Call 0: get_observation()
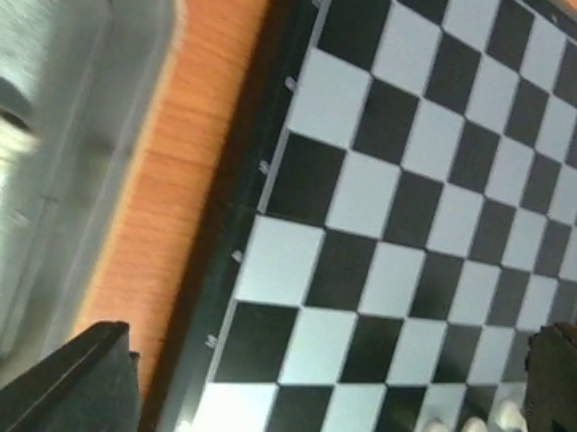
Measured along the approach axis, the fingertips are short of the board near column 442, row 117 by nineteen centimetres.
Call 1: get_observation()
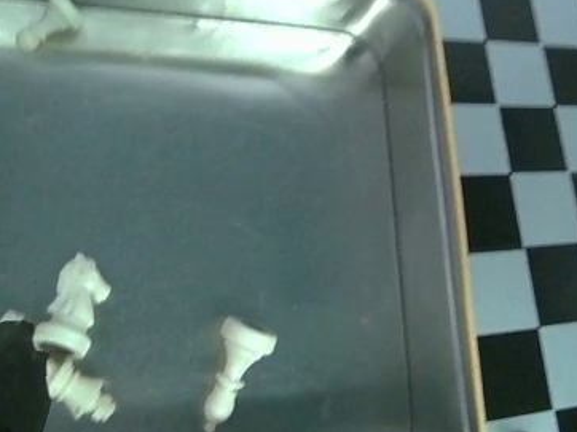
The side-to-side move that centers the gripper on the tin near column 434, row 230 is four centimetres right.
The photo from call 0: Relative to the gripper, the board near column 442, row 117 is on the right.
